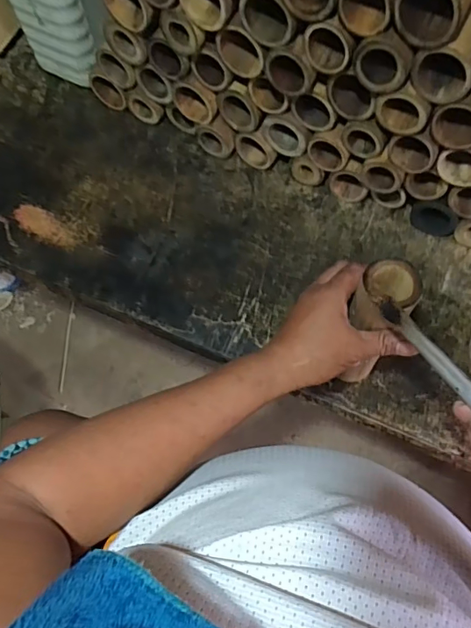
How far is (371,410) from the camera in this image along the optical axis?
0.547m

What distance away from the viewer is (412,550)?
1.036ft

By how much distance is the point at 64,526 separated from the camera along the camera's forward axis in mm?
333

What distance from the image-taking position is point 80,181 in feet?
2.274

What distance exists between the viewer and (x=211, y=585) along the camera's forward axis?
0.845 feet

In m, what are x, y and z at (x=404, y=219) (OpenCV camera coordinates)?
(0.228, -0.119, 0.658)

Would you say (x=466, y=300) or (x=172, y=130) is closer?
(x=466, y=300)

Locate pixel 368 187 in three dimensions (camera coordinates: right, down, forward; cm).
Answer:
(16.8, -15.0, 61.9)

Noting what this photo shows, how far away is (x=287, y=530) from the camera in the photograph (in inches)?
12.04

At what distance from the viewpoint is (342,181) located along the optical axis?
0.664 metres

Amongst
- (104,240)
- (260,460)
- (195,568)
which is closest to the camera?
(195,568)

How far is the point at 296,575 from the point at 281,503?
2.82 inches

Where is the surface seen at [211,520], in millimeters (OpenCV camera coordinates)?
(-16, 156, 351)

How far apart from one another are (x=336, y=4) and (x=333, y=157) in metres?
0.191

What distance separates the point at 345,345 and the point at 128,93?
1.561 feet

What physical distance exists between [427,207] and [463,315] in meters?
0.140

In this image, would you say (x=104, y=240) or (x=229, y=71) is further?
(x=104, y=240)

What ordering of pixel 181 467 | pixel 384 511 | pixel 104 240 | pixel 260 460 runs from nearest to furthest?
pixel 384 511 < pixel 181 467 < pixel 260 460 < pixel 104 240

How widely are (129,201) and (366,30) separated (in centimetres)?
35.3

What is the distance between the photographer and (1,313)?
1223 millimetres

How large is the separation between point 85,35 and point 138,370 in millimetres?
651

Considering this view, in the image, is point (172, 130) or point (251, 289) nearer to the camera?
point (251, 289)

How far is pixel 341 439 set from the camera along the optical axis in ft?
3.410
